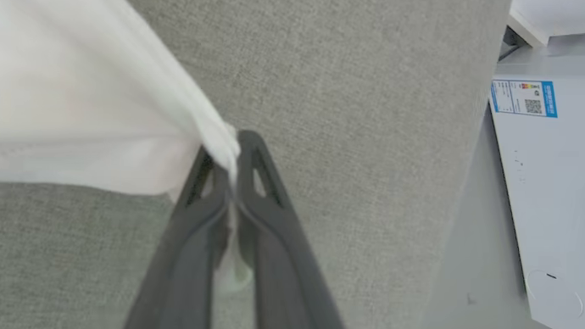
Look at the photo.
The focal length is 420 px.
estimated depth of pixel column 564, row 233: 925 mm
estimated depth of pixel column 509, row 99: 843 mm
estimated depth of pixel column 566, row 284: 984 mm
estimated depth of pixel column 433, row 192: 272 mm
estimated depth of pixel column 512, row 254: 1070 mm
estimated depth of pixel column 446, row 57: 256 mm
